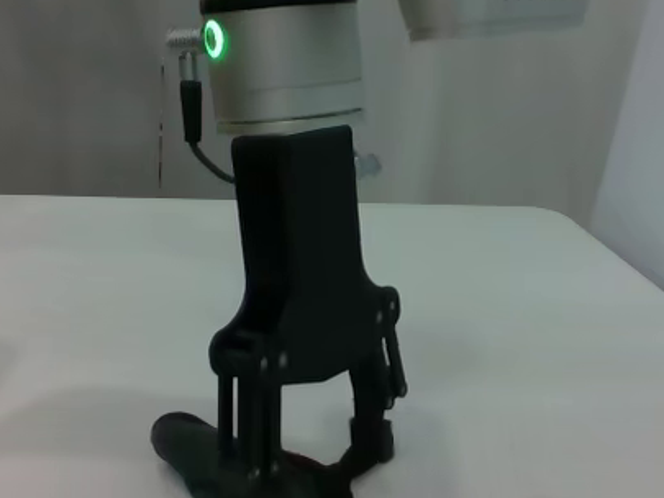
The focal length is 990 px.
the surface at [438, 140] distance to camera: 1.297 m
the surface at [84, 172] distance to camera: 1.638 m
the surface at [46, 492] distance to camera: 0.443 m
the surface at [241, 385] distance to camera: 0.364 m
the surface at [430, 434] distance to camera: 0.518 m
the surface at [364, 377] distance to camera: 0.451 m
